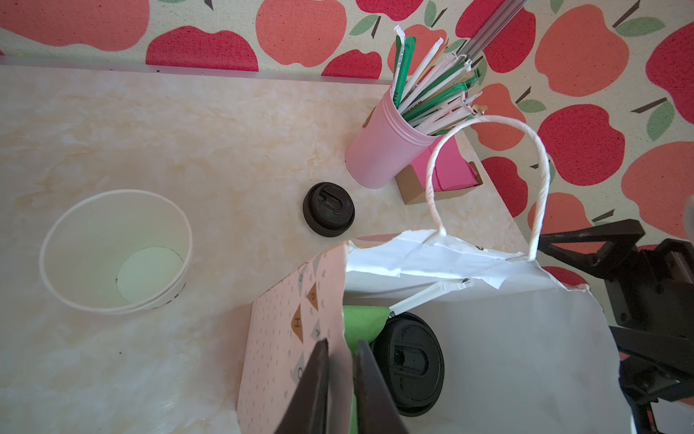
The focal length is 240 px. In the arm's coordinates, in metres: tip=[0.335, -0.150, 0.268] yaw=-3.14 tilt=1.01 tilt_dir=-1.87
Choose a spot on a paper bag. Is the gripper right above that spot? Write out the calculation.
Paper bag: at (285, 337)
Where the gripper would land: (342, 350)
Error right in the image ≈ -0.008 m
Error up in the image ≈ 0.005 m
Image right, in the arm's axes = (cos(yaw), sin(yaw)) = (cos(-3.14), sin(-3.14)) = (-1.000, -0.002)
Image up, in the arm's axes = (-sin(yaw), cos(yaw)) = (0.002, -1.000)
Move = error right × image right + error up × image up = -0.008 × (-1.000, -0.002) + 0.005 × (0.002, -1.000) = (0.008, -0.005) m
Target = tip + move = (0.335, -0.150) + (0.008, -0.005) = (0.343, -0.155) m
Length of the move = √(0.008² + (-0.005)²) = 0.009 m
Lined up (within 0.02 m)? 0.009 < 0.02, so yes
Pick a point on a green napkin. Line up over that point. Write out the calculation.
Green napkin: at (363, 323)
Where the gripper would land: (342, 350)
Error right in the image ≈ 0.075 m
Error up in the image ≈ 0.018 m
Image right, in the arm's axes = (cos(yaw), sin(yaw)) = (cos(-3.14), sin(-3.14)) = (-1.000, -0.002)
Image up, in the arm's axes = (-sin(yaw), cos(yaw)) = (0.002, -1.000)
Move = error right × image right + error up × image up = 0.075 × (-1.000, -0.002) + 0.018 × (0.002, -1.000) = (-0.075, -0.018) m
Target = tip + move = (0.335, -0.150) + (-0.075, -0.018) = (0.260, -0.168) m
Length of the move = √((-0.075)² + (-0.018)²) = 0.077 m
Already lined up (within 0.02 m)? 0.077 ≥ 0.02, so no
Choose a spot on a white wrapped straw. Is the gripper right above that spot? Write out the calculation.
White wrapped straw: at (431, 293)
Where the gripper would land: (342, 350)
Error right in the image ≈ 0.121 m
Error up in the image ≈ 0.039 m
Image right, in the arm's axes = (cos(yaw), sin(yaw)) = (cos(-3.14), sin(-3.14)) = (-1.000, -0.002)
Image up, in the arm's axes = (-sin(yaw), cos(yaw)) = (0.002, -1.000)
Move = error right × image right + error up × image up = 0.121 × (-1.000, -0.002) + 0.039 × (0.002, -1.000) = (-0.121, -0.039) m
Target = tip + move = (0.335, -0.150) + (-0.121, -0.039) = (0.214, -0.189) m
Length of the move = √((-0.121)² + (-0.039)²) = 0.127 m
Lined up (within 0.02 m)? 0.127 ≥ 0.02, so no
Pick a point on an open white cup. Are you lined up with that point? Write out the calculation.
Open white cup: at (116, 251)
Where the gripper would land: (342, 350)
Error right in the image ≈ -0.151 m
Error up in the image ≈ 0.078 m
Image right, in the arm's axes = (cos(yaw), sin(yaw)) = (cos(-3.14), sin(-3.14)) = (-1.000, -0.002)
Image up, in the arm's axes = (-sin(yaw), cos(yaw)) = (0.002, -1.000)
Move = error right × image right + error up × image up = -0.151 × (-1.000, -0.002) + 0.078 × (0.002, -1.000) = (0.151, -0.078) m
Target = tip + move = (0.335, -0.150) + (0.151, -0.078) = (0.486, -0.228) m
Length of the move = √(0.151² + (-0.078)²) = 0.170 m
Lined up (within 0.02 m)? 0.170 ≥ 0.02, so no
